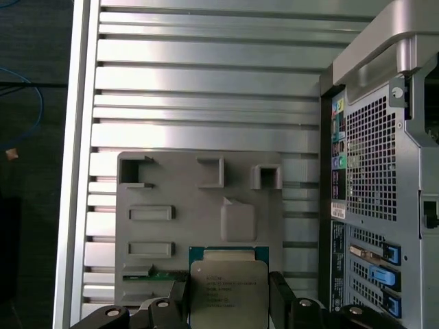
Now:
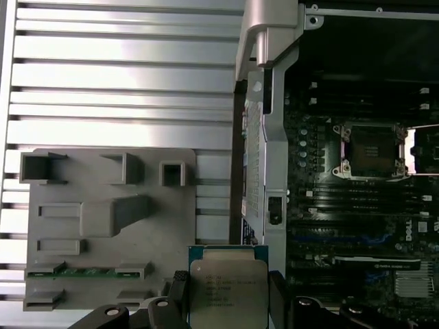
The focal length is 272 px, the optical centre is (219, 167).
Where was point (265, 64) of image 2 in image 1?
[409, 71]
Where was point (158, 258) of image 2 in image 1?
hidden
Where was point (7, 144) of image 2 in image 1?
[91, 147]
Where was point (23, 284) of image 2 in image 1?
[112, 287]
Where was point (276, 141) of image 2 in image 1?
[429, 147]
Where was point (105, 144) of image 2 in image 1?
[190, 147]
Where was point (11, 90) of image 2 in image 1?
[95, 93]
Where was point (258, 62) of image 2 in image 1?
[401, 68]
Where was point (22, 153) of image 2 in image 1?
[118, 157]
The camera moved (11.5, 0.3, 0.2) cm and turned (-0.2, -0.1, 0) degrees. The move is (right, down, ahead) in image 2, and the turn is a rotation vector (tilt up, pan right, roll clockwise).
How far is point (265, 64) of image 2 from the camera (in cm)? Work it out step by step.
In image 1: (409, 71)
Lens distortion: small
Corrected for the turn = (409, 71) rotated by (0.2, 0.1, 0) degrees = (410, 70)
Shift in x = 410 - 265 = 145 px
Pixels from centre = 410 - 219 = 191 px
Depth = (focal length * move right - pixels from centre * move ahead) / shift = (272 * 11.5 - 191 * 0.2) / 145 = (3128 - 38.2) / 145 = 3089.8 / 145 = 21.3 cm
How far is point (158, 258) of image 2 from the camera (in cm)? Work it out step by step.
In image 1: hidden, so can't triangulate
Estimated depth ~ 35.1 cm
